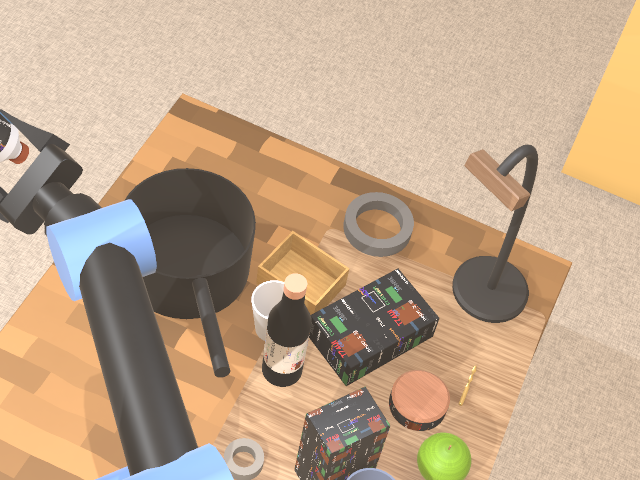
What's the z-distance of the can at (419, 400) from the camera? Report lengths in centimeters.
Approx. 166cm.
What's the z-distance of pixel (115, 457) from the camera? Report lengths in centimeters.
Approx. 161cm.
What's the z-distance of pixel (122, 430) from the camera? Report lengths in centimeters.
Approx. 117cm.
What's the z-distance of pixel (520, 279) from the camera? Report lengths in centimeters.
Approx. 183cm.
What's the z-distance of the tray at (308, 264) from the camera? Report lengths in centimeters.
Approx. 182cm.
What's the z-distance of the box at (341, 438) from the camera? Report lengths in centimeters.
Approx. 146cm.
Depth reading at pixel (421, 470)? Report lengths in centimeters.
Approx. 160cm.
